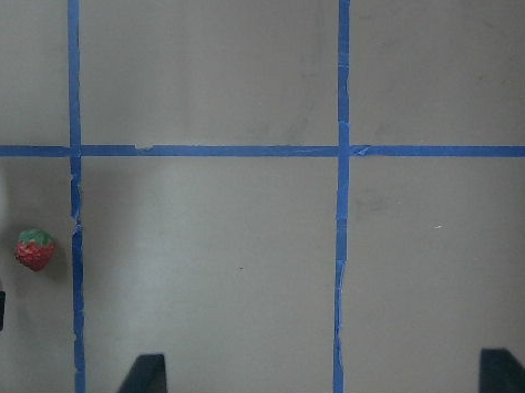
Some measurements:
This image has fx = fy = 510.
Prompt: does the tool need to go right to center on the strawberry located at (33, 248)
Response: no

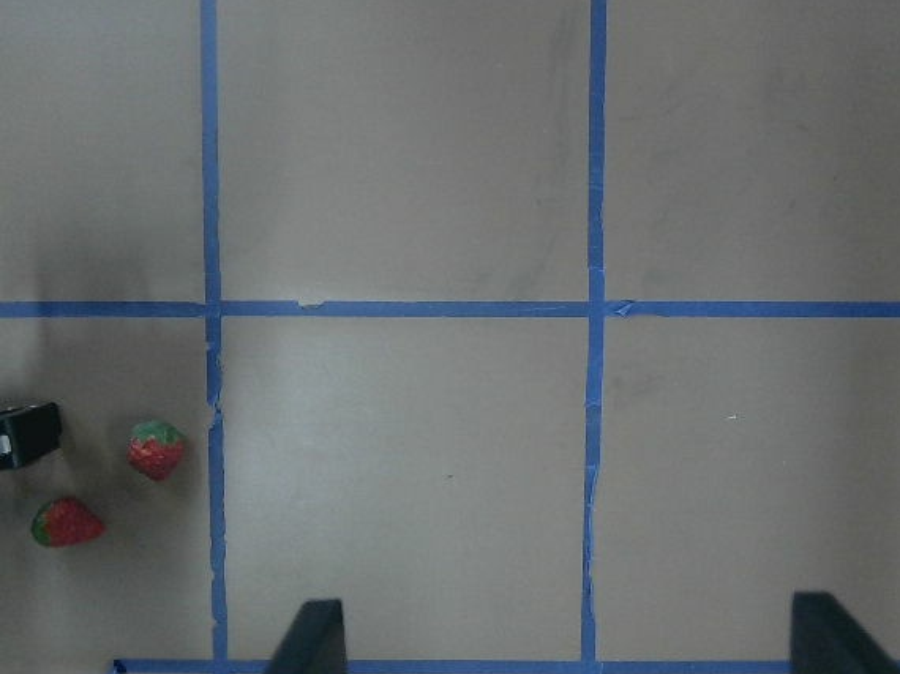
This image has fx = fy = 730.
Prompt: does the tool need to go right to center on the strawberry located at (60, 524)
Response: no

